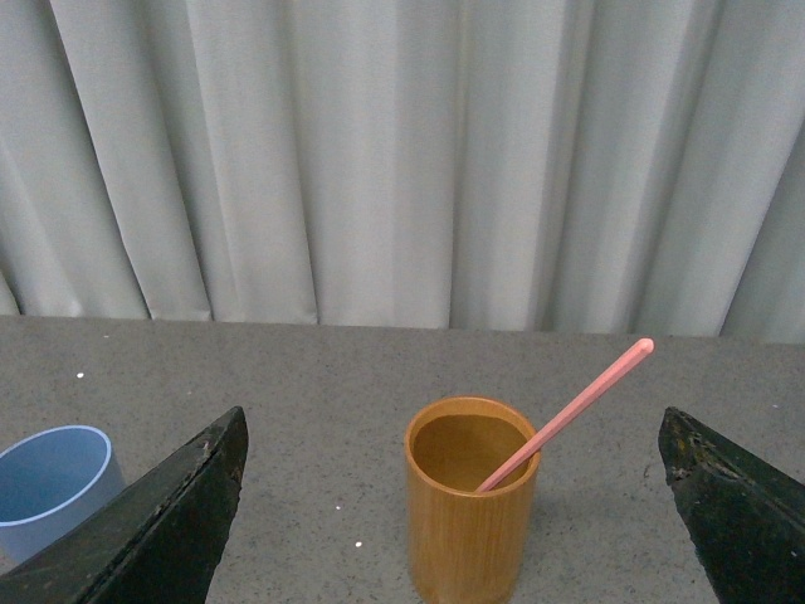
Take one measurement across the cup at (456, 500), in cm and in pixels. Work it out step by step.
Real size: about 7.3 cm
Opposite edges: (408, 500), (531, 500)
Size in the image = 531 - 408 = 123 px
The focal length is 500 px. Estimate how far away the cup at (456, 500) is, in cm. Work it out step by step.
Distance from the camera = focal length * real size / size in the image = 500 * 7.3 / 123 = 29.7 cm
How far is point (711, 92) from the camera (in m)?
0.526
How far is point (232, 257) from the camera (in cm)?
59.7
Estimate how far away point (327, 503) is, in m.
0.413
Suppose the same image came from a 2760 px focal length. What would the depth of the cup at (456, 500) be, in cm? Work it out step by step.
Distance from the camera = focal length * real size / size in the image = 2760 * 7.3 / 123 = 163.8 cm
